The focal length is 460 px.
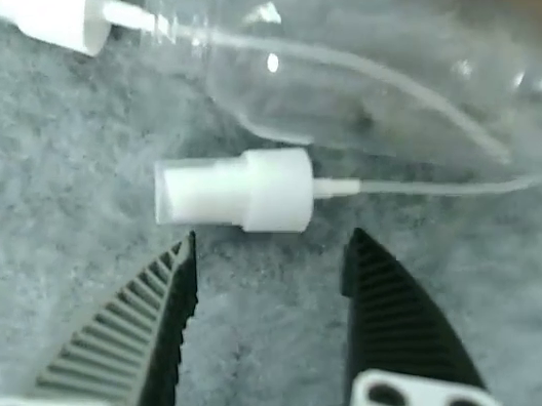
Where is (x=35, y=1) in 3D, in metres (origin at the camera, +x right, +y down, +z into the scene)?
(-0.055, -0.047, 0.105)

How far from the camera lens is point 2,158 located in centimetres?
12.5

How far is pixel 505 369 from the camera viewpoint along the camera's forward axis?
16.3 cm

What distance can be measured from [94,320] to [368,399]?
0.181 feet

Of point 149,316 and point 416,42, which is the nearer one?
point 149,316

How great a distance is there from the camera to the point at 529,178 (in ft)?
0.468

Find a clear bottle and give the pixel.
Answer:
(351, 83)

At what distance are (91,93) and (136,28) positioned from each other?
2.1 centimetres

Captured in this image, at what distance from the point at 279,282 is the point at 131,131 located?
6.3 cm

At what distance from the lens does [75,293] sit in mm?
138

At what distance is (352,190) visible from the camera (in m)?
0.134

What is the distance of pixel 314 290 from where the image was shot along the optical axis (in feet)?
0.480

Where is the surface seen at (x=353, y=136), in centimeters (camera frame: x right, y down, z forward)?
(2.3, -1.9, 13.3)

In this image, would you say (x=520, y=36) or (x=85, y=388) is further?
(x=520, y=36)

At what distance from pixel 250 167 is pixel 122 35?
4.9 centimetres

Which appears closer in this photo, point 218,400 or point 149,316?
point 149,316

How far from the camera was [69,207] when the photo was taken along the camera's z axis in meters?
0.131

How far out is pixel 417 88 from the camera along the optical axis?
0.131 meters
